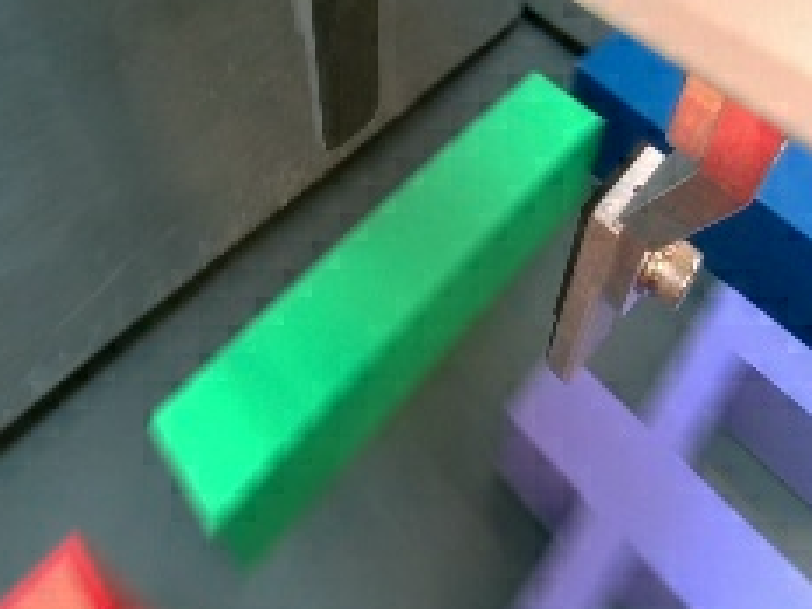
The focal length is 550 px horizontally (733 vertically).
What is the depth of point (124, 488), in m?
0.20
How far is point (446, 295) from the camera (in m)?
0.20
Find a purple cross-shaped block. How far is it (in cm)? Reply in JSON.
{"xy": [638, 533], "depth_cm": 16.3}
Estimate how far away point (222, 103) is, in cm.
23.4
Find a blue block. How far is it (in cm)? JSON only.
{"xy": [803, 253], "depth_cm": 21.5}
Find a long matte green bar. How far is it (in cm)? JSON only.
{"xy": [271, 418], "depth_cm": 17.2}
